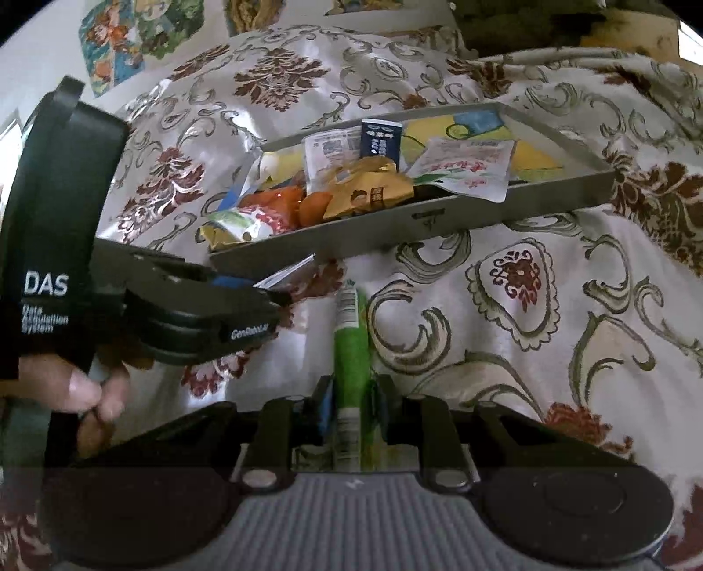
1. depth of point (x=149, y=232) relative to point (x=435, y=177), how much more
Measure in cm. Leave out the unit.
9.8
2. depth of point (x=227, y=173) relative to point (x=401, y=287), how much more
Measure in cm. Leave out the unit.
18.5
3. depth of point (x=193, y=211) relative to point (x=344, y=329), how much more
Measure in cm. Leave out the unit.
18.4
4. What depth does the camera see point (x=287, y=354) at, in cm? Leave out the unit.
17.8
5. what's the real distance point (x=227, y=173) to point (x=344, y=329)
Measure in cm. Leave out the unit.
34.5
